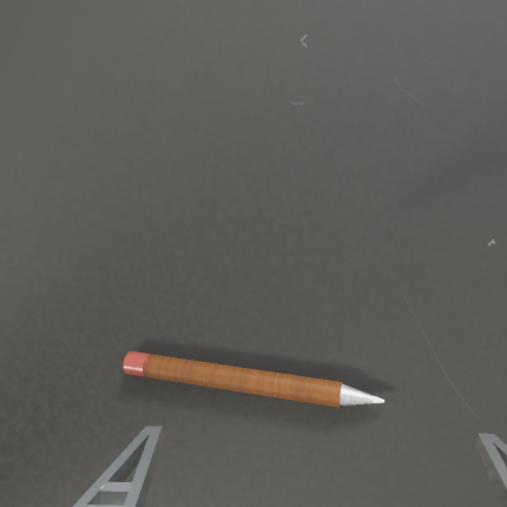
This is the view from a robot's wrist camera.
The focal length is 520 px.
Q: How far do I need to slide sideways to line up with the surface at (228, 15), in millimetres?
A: left: 33 mm
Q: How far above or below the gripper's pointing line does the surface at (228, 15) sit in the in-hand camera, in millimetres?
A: up: 104 mm
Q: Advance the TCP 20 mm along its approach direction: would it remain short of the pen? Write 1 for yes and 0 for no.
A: 1
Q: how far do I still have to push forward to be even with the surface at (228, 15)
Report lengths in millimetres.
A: 128 mm
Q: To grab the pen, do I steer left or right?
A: left
